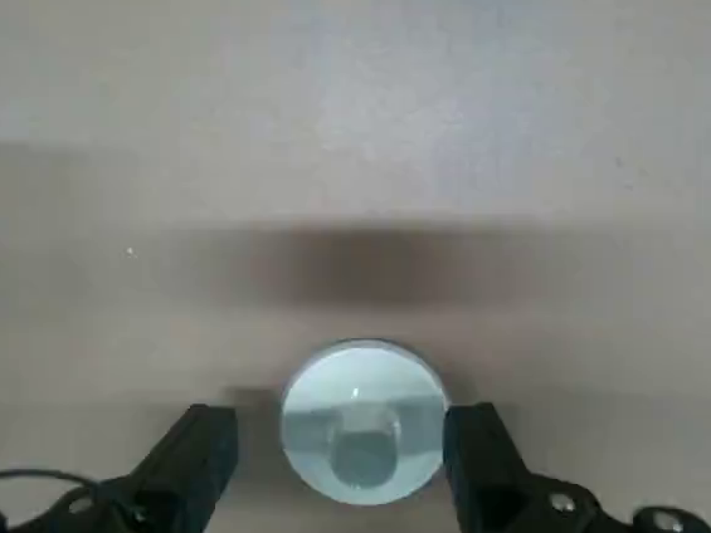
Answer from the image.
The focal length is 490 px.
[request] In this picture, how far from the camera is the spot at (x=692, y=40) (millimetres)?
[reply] 152 millimetres
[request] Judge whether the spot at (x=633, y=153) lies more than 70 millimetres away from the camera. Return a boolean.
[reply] true
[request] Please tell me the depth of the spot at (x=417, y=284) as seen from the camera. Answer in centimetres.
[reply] 17.0 centimetres
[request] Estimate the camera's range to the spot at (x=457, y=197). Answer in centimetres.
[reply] 16.5 centimetres
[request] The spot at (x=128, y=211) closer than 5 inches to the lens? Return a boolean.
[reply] false
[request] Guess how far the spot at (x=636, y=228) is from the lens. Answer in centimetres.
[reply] 16.2 centimetres
